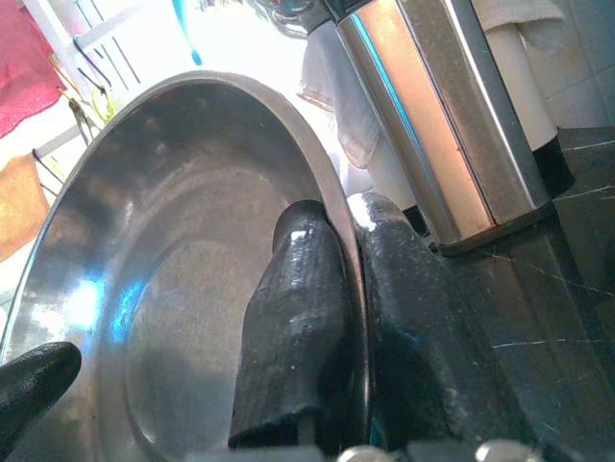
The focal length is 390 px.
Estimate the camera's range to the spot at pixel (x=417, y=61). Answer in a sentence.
From where the picture was taken, the spot at pixel (x=417, y=61) is about 315 millimetres away.

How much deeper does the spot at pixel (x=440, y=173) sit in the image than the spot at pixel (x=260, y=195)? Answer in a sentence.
From the viewpoint, the spot at pixel (x=440, y=173) is farther than the spot at pixel (x=260, y=195) by approximately 190 millimetres.

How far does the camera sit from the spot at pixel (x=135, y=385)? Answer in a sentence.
The spot at pixel (x=135, y=385) lies at roughly 166 millimetres from the camera.

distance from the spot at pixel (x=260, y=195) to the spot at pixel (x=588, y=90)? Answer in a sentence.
The spot at pixel (x=260, y=195) and the spot at pixel (x=588, y=90) are 545 millimetres apart.

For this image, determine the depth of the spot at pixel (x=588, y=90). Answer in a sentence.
From where the picture was taken, the spot at pixel (x=588, y=90) is about 495 millimetres away.

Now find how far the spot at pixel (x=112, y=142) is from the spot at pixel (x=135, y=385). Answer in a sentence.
The distance from the spot at pixel (x=135, y=385) to the spot at pixel (x=112, y=142) is 108 millimetres.

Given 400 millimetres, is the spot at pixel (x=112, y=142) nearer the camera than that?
yes

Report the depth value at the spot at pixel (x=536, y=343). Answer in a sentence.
Along the camera's viewing axis, the spot at pixel (x=536, y=343) is 211 millimetres out.

